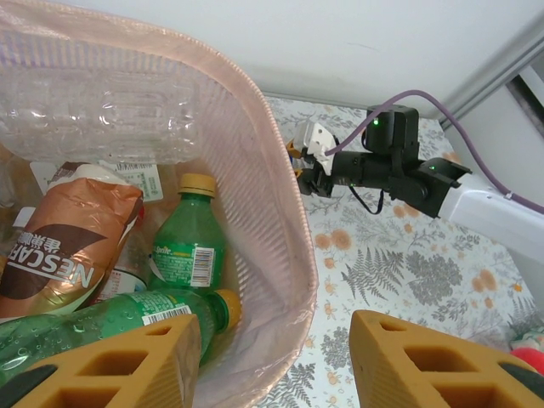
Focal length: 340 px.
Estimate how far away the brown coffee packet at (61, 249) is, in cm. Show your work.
Physical size: about 5.5 cm
Opposite edges: (24, 228), (105, 274)
Apparent size = sqrt((105 - 24)^2 + (274 - 228)^2) = 93 px
Depth = focal length * physical size / apparent size = 340 * 5.5 / 93 = 20.1 cm
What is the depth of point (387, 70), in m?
0.80
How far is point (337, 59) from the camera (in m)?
0.73
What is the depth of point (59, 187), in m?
0.21
